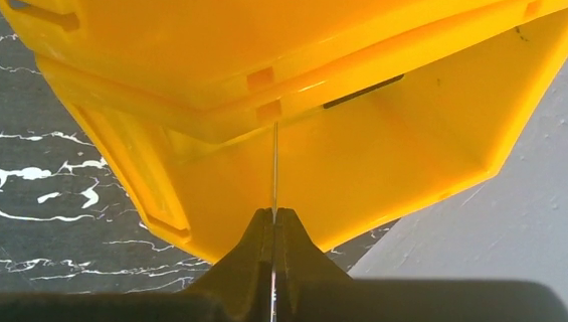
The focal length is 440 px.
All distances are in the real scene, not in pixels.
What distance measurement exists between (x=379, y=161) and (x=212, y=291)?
167 mm

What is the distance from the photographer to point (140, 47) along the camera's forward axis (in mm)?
108

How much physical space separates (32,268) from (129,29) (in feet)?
0.678

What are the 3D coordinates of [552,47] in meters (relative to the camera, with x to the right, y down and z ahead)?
(0.099, -0.042, 0.159)

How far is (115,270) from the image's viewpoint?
0.295 metres

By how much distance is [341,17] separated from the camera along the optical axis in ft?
0.365

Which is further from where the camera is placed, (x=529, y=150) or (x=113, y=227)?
(x=529, y=150)

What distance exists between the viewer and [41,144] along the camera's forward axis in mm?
193

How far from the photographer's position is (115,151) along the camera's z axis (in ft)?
0.542

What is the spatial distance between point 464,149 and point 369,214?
0.204 feet

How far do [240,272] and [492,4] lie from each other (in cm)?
10.3

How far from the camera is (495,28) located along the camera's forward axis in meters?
0.130

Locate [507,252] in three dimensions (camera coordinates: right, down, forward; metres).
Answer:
(0.187, 0.076, 0.365)

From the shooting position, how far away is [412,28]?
11.7 centimetres

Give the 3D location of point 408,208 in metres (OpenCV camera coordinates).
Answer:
(0.062, 0.024, 0.216)

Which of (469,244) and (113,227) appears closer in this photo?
(113,227)

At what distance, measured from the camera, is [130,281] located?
313 mm

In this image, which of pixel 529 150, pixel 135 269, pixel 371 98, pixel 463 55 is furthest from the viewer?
pixel 529 150

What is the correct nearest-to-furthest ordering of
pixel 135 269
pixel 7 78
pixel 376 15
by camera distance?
pixel 376 15, pixel 7 78, pixel 135 269

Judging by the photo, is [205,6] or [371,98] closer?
[205,6]

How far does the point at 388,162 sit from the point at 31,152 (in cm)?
17.2

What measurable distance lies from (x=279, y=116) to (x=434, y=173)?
13.3 cm

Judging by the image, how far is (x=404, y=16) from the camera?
11.4 cm
